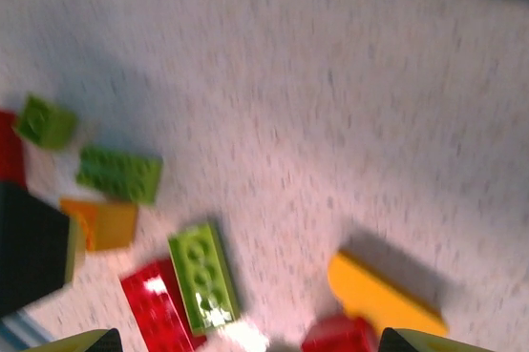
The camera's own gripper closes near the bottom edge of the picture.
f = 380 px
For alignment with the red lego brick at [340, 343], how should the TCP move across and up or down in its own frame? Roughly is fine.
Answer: 4 cm right and 6 cm down
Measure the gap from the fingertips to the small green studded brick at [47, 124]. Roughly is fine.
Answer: 24 cm
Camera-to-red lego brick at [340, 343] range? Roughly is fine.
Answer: 18 cm
